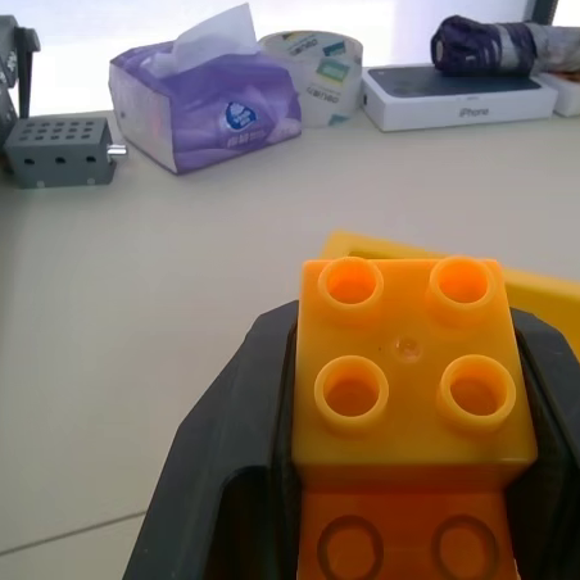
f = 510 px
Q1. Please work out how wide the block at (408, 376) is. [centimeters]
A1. 3.2 cm

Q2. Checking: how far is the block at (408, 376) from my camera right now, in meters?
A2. 0.072 m

